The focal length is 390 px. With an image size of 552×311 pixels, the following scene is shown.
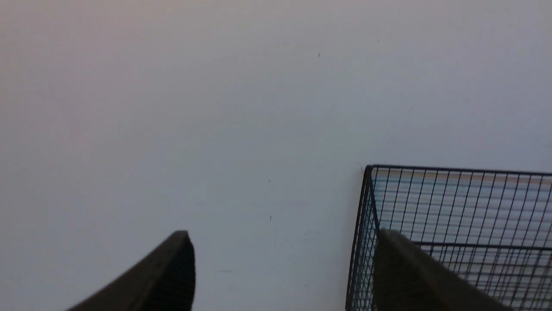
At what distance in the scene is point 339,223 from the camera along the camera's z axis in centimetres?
45.6

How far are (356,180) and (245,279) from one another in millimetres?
183

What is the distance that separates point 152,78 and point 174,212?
15.1cm

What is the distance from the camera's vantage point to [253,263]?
1.545ft

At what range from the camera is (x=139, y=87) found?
396 millimetres

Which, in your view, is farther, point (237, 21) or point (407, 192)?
point (407, 192)

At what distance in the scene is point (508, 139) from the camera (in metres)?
0.428

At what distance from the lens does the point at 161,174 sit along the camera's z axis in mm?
427

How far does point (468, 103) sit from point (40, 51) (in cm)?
43.6

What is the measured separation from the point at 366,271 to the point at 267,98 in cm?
22.4

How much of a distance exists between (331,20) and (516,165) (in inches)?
10.43

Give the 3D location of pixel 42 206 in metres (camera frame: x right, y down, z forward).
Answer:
(-0.262, 0.051, 0.435)

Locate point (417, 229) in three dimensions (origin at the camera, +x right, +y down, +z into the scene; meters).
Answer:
(0.164, 0.081, 0.460)

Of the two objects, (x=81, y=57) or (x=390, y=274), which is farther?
(x=81, y=57)

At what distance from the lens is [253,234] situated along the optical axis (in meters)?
0.457

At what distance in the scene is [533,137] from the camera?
1.407 ft

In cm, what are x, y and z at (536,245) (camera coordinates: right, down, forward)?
(31.5, 10.4, 47.6)

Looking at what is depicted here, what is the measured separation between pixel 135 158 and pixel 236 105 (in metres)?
0.124

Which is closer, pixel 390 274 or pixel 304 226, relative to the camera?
pixel 390 274

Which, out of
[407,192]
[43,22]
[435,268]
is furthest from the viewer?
[407,192]

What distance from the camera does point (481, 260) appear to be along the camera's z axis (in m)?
0.480

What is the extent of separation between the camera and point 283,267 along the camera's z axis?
475mm

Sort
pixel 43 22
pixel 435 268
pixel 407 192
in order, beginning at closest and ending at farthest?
pixel 435 268, pixel 43 22, pixel 407 192
